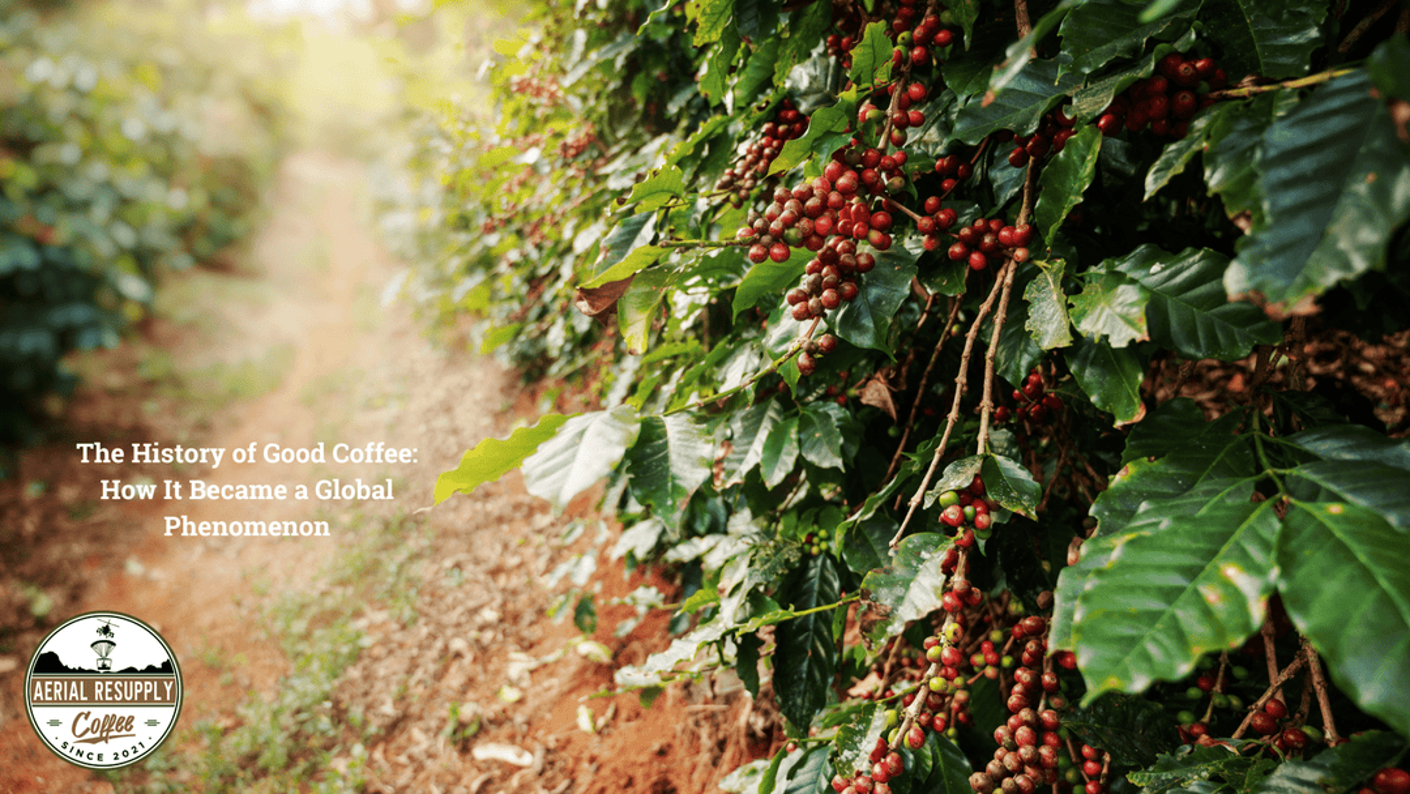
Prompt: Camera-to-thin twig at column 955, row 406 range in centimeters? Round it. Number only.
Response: 57

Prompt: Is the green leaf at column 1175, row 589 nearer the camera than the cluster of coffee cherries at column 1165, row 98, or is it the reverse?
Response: green leaf

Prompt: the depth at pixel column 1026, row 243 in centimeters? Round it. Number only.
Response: 57

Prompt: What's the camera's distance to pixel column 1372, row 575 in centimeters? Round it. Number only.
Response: 33

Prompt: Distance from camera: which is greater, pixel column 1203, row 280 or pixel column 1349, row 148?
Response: pixel column 1203, row 280

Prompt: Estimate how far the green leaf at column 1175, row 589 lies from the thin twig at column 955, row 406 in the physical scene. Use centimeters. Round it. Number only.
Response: 23

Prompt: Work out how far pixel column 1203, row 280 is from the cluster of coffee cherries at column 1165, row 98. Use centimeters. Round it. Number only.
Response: 13

